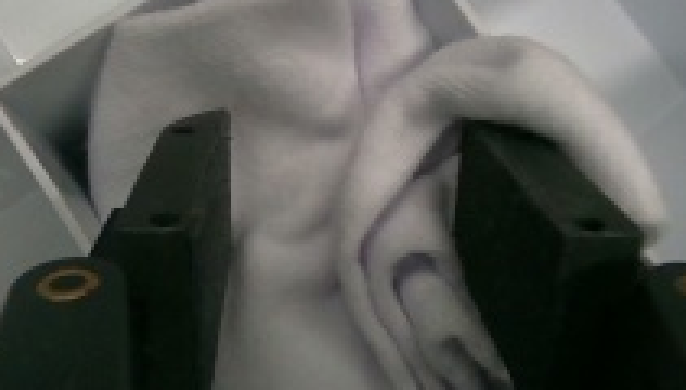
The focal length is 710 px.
Is the spot at pixel x=264, y=245 more distant from the camera than 6.6 cm?
[A] Yes
[B] No
Answer:
A
which of the spot at pixel x=323, y=105 and the spot at pixel x=638, y=56 does the camera see from farther away
[A] the spot at pixel x=323, y=105
[B] the spot at pixel x=638, y=56
Answer:
B
Depth-wise, which is further back, the spot at pixel x=570, y=342 or the spot at pixel x=290, y=313?
[A] the spot at pixel x=290, y=313
[B] the spot at pixel x=570, y=342
Answer:
A
distance the spot at pixel x=264, y=245 and the pale cloth near x=323, y=164
[A] 2.1 cm
[B] 4.2 cm
Answer:
A
